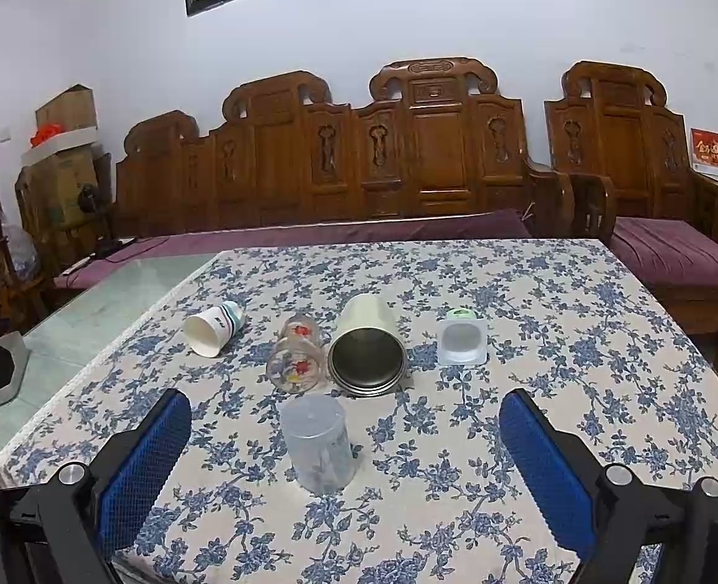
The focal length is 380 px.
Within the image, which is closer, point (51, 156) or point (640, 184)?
point (640, 184)

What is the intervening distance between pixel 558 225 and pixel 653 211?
807 mm

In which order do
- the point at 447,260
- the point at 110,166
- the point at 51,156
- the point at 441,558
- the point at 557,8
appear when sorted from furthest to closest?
the point at 110,166 > the point at 51,156 > the point at 557,8 > the point at 447,260 > the point at 441,558

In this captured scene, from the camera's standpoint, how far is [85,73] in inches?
64.42

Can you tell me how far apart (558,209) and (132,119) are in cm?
211.0

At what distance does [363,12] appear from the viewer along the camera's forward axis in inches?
51.04

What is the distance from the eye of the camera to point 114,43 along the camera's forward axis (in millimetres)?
1525

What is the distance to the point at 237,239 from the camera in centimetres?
151.1

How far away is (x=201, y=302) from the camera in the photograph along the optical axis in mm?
724

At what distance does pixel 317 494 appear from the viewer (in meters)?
0.319

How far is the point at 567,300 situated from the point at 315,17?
1.521m

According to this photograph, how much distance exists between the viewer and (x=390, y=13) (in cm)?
128.0

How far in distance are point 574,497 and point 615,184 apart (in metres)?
1.633

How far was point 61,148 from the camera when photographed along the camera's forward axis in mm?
1461

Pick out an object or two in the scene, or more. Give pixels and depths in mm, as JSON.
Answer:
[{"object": "wooden armchair", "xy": [658, 217], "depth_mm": 1218}]

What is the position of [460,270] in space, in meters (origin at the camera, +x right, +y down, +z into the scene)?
(0.197, -0.041, 0.725)

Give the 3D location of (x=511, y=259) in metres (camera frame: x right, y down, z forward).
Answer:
(0.316, -0.067, 0.748)

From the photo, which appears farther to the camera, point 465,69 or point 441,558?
point 465,69
